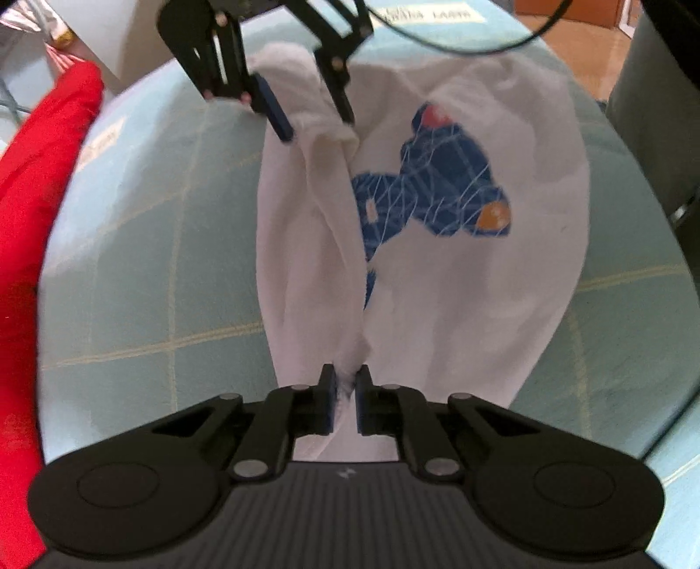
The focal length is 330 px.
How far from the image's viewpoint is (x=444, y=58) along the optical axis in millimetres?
253

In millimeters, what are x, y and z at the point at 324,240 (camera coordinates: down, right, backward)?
(-39, -14, -224)

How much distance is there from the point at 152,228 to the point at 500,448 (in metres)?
0.347

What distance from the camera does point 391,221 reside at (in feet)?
0.744

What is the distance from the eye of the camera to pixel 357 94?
0.832 ft

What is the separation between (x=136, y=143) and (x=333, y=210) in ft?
1.261

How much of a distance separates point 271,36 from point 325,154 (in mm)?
340

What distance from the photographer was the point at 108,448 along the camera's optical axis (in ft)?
0.201

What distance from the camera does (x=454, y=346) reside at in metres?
0.195

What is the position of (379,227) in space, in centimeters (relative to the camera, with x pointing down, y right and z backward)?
(-4.9, 2.4, -22.7)

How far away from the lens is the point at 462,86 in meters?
0.241

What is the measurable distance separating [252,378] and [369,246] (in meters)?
0.123

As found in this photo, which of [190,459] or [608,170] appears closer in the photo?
[190,459]

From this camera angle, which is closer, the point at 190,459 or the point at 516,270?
the point at 190,459

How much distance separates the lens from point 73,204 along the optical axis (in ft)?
1.325

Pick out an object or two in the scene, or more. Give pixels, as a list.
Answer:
- label (422,15)

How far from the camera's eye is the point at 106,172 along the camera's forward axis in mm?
386

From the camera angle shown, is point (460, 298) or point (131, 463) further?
point (460, 298)
